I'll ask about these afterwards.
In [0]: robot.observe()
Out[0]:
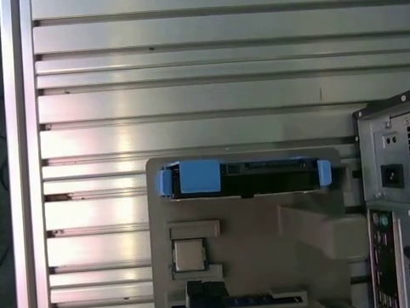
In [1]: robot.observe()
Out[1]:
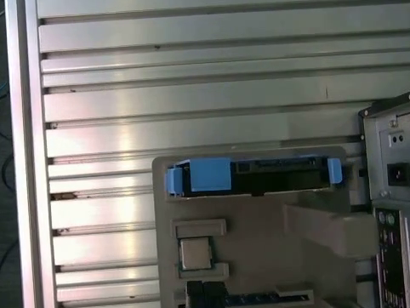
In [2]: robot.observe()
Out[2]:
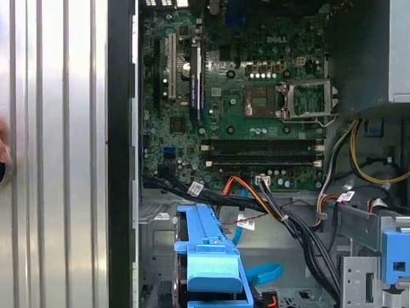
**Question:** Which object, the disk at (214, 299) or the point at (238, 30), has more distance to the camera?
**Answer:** The point at (238, 30)

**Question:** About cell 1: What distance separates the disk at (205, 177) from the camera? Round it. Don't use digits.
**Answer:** Twenty-two centimetres

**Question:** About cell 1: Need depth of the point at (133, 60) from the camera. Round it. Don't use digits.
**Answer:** Thirty-nine centimetres

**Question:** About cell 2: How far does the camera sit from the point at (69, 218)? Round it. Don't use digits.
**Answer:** Forty-eight centimetres

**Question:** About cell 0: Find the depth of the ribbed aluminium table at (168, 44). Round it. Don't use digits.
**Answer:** Thirty-nine centimetres

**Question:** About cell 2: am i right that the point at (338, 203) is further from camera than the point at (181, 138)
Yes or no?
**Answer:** No

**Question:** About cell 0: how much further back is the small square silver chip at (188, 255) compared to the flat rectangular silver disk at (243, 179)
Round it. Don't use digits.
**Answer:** Thirteen centimetres

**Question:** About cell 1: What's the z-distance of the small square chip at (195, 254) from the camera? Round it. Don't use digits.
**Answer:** Thirty-six centimetres

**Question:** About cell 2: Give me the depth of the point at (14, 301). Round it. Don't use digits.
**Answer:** Forty-seven centimetres

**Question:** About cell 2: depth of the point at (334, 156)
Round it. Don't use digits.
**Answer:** Forty-six centimetres

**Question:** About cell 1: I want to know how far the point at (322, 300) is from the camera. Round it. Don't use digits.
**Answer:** Thirty-seven centimetres

